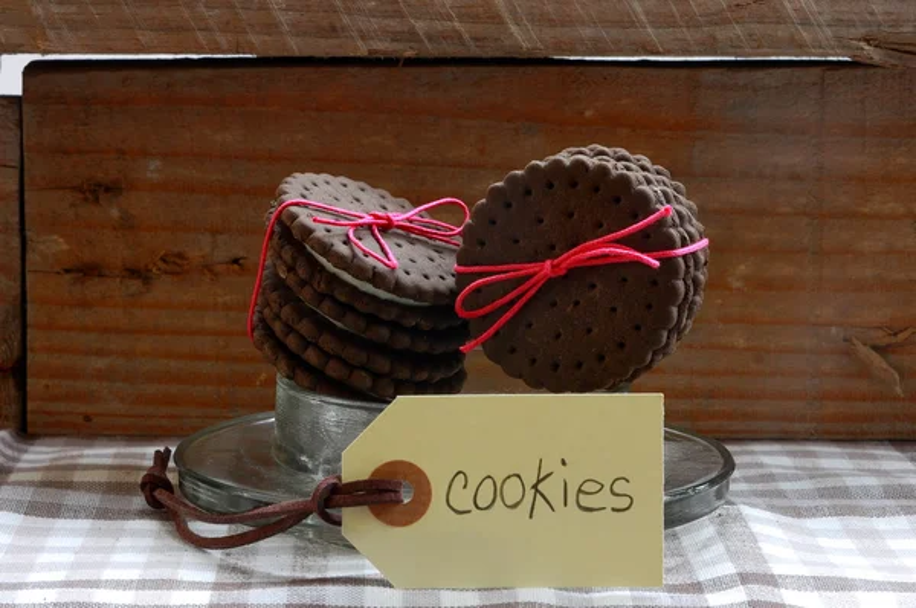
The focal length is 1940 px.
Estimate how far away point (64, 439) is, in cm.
65.8
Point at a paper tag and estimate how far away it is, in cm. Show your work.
Location: (515, 489)
Endpoints: (344, 480), (661, 486)
Apparent span = √((661 − 344)² + (486 − 480)²) = 317 px
True span ≈ 8.0 cm
Distance = focal length × true span / apparent span = 1940 × 8.0 / 317 = 49.0 cm
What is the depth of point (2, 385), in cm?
65.8
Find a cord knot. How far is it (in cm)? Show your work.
Location: (158, 478)
Endpoints: (151, 506), (164, 448)
Apparent span = √((164 − 151)² + (506 − 448)²) = 59 px
True span ≈ 1.7 cm
Distance = focal length × true span / apparent span = 1940 × 1.7 / 59 = 55.9 cm
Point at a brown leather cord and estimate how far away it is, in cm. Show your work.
Location: (272, 512)
Endpoints: (150, 506), (400, 503)
Apparent span = √((400 − 150)² + (506 − 503)²) = 250 px
True span ≈ 6.5 cm
Distance = focal length × true span / apparent span = 1940 × 6.5 / 250 = 50.4 cm
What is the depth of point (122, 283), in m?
0.649
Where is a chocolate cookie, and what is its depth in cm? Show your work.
Location: (577, 300)
Endpoints: (541, 162), (608, 385)
Apparent span = √((608 − 541)² + (385 − 162)²) = 233 px
True span ≈ 6.2 cm
Distance = focal length × true span / apparent span = 1940 × 6.2 / 233 = 51.6 cm
